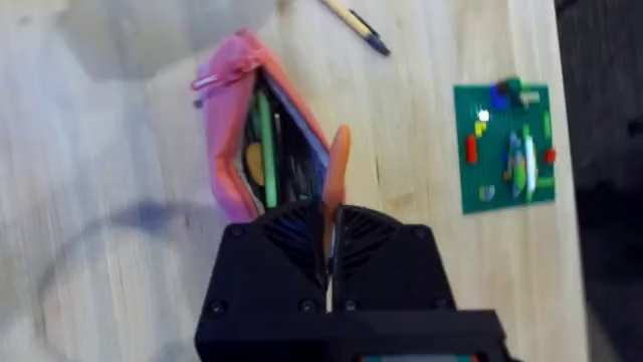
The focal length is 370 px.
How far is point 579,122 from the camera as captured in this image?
6.012 ft

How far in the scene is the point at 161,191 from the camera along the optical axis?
1.136ft

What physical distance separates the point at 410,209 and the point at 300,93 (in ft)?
0.615

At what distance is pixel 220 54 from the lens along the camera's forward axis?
13.00 inches

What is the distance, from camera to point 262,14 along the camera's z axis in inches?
14.98

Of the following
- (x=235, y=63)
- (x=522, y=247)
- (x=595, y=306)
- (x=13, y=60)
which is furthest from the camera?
(x=595, y=306)

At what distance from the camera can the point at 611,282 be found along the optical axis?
191.1cm

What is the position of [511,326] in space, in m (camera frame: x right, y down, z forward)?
(0.251, 0.203, 0.496)

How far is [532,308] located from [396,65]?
0.381 m

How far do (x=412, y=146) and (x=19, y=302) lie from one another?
1.344 ft

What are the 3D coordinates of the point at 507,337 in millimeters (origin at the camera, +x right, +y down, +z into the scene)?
(244, 217, 493)

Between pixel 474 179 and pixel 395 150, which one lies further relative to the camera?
pixel 474 179

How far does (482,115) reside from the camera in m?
0.473

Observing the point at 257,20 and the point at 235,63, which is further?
the point at 257,20

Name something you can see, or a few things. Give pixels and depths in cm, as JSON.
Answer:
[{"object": "orange pen", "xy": [337, 172], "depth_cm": 19.2}]

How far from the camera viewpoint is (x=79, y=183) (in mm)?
324

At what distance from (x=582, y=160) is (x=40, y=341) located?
2169mm

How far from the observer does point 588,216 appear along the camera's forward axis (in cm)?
185.4
